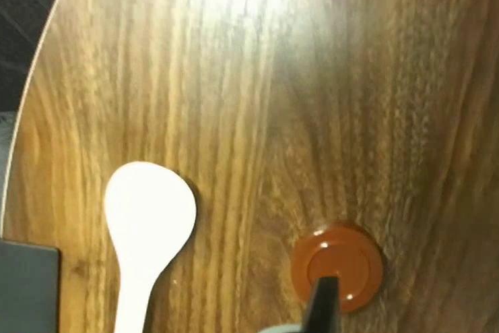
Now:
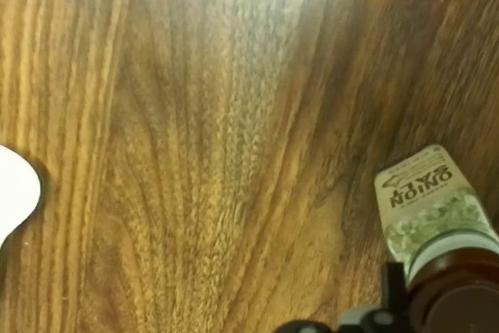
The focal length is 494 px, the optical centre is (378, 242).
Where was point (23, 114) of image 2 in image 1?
[172, 128]
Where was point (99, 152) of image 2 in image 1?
[255, 160]
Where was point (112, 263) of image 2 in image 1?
[270, 291]
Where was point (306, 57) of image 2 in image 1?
[479, 16]
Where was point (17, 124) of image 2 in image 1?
[166, 141]
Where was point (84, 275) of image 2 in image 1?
[239, 310]
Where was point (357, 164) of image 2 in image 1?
out of view
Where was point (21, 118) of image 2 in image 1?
[169, 133]
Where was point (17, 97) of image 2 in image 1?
[166, 110]
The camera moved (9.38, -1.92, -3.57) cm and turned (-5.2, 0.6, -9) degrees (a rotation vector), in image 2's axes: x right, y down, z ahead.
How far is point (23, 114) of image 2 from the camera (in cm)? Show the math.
Same point in image 1: (172, 128)
Lens distortion: small
Corrected for the turn = (172, 128) rotated by (5.2, -0.6, 9) degrees = (185, 47)
Disparity in x = 185 - 23 = 162 px
Pixels from centre = 185 - 378 = -193 px
Depth = (focal length × move right - pixels from centre × move ahead) / disparity = (494 × 9.38 - (-193) × (-3.57)) / 162 = (4633.72 - 689.01) / 162 = 3944.71 / 162 = 24.4 cm
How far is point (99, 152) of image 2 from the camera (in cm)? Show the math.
Same point in image 1: (255, 160)
Lens distortion: small
Corrected for the turn = (255, 160) rotated by (5.2, -0.6, 9) degrees = (265, 94)
Disparity in x = 265 - 99 = 166 px
Pixels from centre = 265 - 378 = -113 px
Depth = (focal length × move right - pixels from centre × move ahead) / disparity = (494 × 9.38 - (-113) × (-3.57)) / 166 = (4633.72 - 403.41) / 166 = 4230.31 / 166 = 25.5 cm
